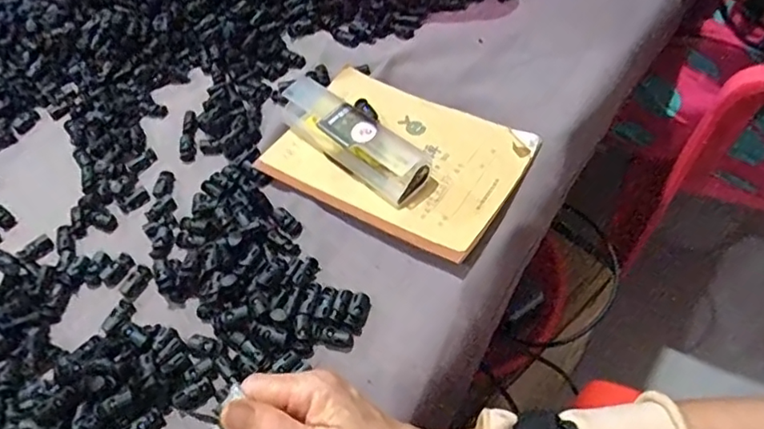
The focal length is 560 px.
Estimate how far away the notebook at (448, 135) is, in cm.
48.8
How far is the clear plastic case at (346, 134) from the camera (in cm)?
48.8
